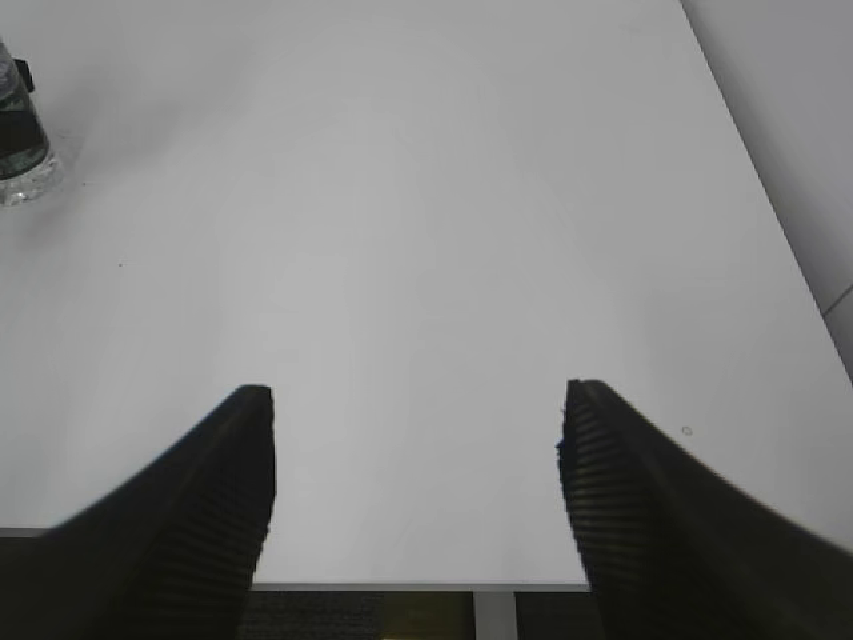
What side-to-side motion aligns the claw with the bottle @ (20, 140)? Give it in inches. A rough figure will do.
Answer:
left 10 in
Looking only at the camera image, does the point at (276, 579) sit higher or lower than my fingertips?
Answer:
lower
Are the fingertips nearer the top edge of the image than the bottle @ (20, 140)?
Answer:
no
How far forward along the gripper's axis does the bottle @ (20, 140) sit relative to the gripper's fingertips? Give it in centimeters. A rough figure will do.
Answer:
33 cm
